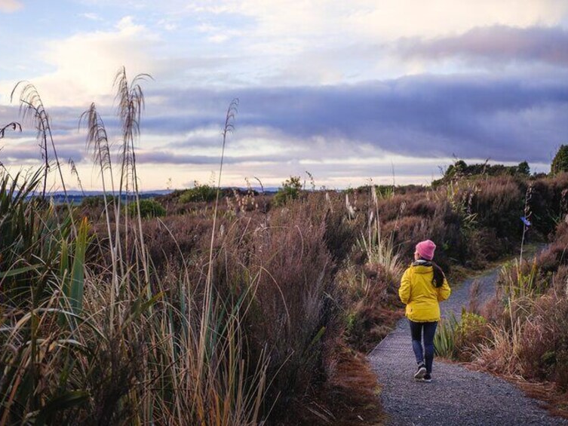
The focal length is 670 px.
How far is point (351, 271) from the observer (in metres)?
11.3

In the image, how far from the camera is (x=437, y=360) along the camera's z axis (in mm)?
8271

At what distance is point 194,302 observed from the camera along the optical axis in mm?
4461

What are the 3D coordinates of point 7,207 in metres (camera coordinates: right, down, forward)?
(-2.16, -0.04, 5.31)

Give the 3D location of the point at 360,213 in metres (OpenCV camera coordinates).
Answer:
(1.59, 0.02, 13.86)

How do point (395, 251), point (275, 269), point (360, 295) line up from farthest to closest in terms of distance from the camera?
point (395, 251), point (360, 295), point (275, 269)

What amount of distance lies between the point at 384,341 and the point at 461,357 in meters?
1.10

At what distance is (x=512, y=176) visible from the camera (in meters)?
22.0

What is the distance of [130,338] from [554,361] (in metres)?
5.18

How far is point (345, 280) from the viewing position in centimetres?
1099

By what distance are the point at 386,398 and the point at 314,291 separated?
1.35 meters

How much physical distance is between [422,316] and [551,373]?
1415mm

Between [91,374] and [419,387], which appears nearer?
[91,374]

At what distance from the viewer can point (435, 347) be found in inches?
344

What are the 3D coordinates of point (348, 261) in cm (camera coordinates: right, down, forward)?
(103, 77, 1065)

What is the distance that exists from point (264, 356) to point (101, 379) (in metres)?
1.70

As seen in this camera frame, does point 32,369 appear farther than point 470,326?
No

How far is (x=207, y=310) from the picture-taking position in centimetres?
399

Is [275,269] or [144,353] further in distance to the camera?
[275,269]

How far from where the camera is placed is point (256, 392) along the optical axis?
188 inches

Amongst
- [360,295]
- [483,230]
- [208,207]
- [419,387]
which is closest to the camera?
[419,387]

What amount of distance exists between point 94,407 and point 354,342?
6309 mm

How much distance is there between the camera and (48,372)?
114 inches
